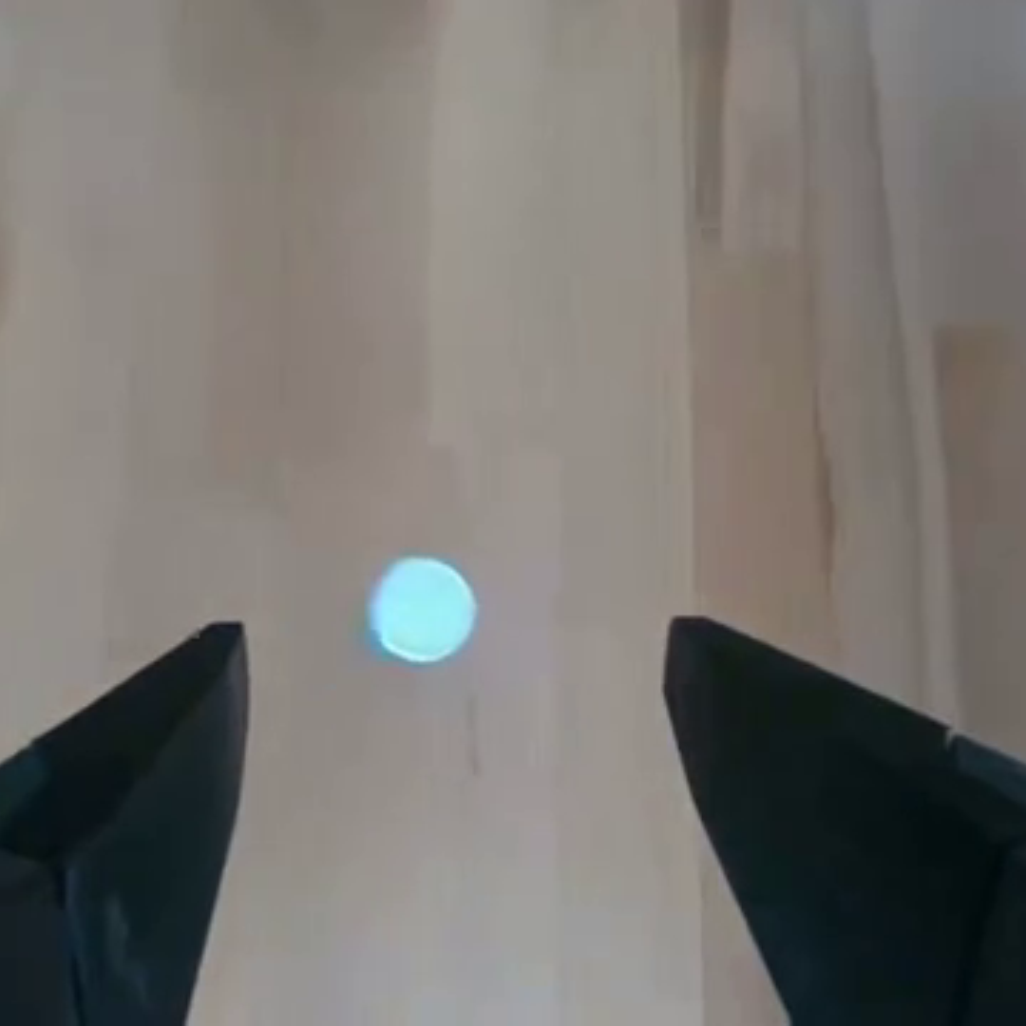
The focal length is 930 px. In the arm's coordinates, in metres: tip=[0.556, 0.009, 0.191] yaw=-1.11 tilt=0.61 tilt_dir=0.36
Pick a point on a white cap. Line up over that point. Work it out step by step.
White cap: pixel (426, 611)
Going straight down, the gripper lands at: (372, 708)
Error right in the image ~ 0.010 m
Error up in the image ~ 0.022 m
Image right, in the arm's axes = (cos(yaw), sin(yaw)) = (cos(-1.11), sin(-1.11)) = (0.445, -0.896)
Image up, in the arm's axes = (-sin(yaw), cos(yaw)) = (0.896, 0.445)
Move = error right * image right + error up * image up = 0.010 * (0.445, -0.896) + 0.022 * (0.896, 0.445) = (0.024, 0.001) m
New position = tip + move = (0.556, 0.009) + (0.024, 0.001) = (0.580, 0.010) m
Length of the move = sqrt(0.024**2 + 0.001**2) = 0.024 m
Already lined up (within 0.02 m)? 0.024 >= 0.02, so no
